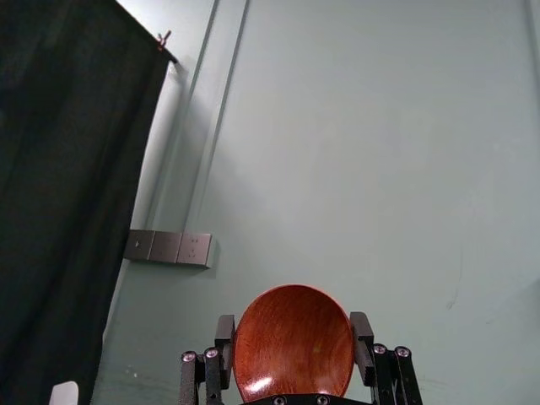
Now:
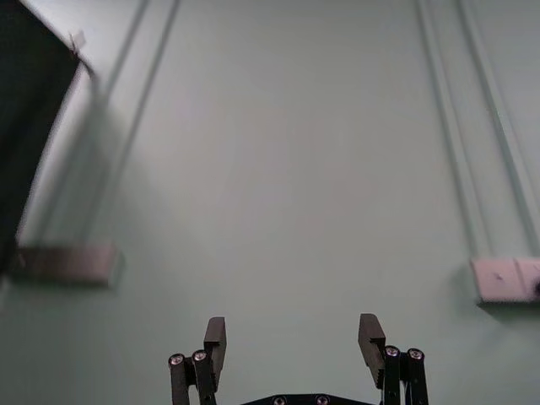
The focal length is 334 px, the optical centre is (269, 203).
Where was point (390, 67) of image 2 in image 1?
[483, 48]
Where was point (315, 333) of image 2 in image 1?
[395, 324]
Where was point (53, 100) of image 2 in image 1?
[148, 96]
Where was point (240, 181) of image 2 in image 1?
[322, 175]
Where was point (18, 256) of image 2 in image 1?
[132, 241]
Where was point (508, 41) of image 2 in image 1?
out of view
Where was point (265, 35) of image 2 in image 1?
[344, 16]
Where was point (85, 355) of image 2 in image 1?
[192, 326]
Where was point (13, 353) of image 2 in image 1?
[136, 318]
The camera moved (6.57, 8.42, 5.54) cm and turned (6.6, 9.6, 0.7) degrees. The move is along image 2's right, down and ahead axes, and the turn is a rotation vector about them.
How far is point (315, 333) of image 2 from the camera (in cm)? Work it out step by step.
Match in image 1: (395, 324)
Lens distortion: small
Corrected for the turn = (395, 324) rotated by (-6.6, -9.6, -0.7) degrees = (340, 361)
Parallax in y = 361 - 333 = 28 px
Pixels from centre = 361 - 203 = 158 px
Depth = (focal length * move down - pixels from centre * move ahead) / parallax = (334 * 8.42 - 158 * 5.54) / 28 = (2812.28 - 875.32) / 28 = 1936.96 / 28 = 69.2 cm
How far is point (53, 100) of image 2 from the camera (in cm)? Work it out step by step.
Match in image 1: (148, 96)
Lens distortion: small
Corrected for the turn = (148, 96) rotated by (-6.6, -9.6, -0.7) degrees = (84, 132)
Parallax in y = 132 - 100 = 32 px
Pixels from centre = 132 - 203 = -71 px
Depth = (focal length * move down - pixels from centre * move ahead) / parallax = (334 * 8.42 - (-71) * 5.54) / 32 = (2812.28 - (-393.34)) / 32 = 3205.62 / 32 = 100.2 cm
